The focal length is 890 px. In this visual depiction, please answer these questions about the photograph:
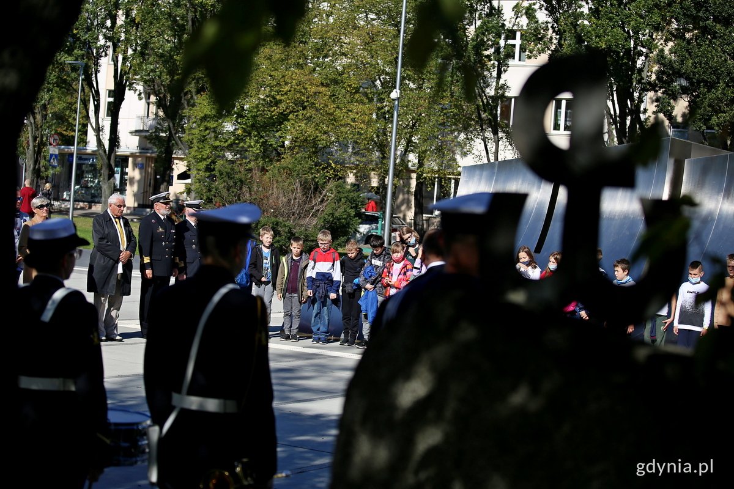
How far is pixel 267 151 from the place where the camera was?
38.2 m

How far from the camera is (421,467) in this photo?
2139 mm

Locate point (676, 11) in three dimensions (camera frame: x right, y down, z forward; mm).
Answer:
(10681, -8045, 30750)

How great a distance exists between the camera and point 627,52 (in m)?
32.3

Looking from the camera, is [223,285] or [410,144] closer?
[223,285]

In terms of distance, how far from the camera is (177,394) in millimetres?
3551

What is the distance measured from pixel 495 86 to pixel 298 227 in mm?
15225

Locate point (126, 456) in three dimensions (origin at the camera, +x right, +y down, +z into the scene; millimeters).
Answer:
(-1056, 935, 3922)

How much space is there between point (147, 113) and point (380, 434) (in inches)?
2440

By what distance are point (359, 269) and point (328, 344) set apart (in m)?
1.26

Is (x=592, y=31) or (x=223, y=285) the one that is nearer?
(x=223, y=285)

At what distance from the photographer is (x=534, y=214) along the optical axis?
769 inches

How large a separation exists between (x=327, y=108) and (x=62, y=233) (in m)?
32.1

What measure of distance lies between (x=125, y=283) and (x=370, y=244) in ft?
12.4

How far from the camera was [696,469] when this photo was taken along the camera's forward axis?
1.93 meters

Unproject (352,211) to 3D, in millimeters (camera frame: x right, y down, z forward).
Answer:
(-468, -1023, 27875)

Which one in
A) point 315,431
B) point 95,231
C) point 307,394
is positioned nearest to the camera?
point 315,431

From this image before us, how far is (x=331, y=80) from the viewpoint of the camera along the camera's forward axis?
1428 inches

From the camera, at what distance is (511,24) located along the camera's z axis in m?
37.6

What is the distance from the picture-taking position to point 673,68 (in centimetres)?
3144

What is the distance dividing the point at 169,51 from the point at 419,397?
1185 mm

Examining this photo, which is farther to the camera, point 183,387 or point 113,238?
point 113,238

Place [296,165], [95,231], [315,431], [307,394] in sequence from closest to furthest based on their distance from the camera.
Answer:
[315,431], [307,394], [95,231], [296,165]
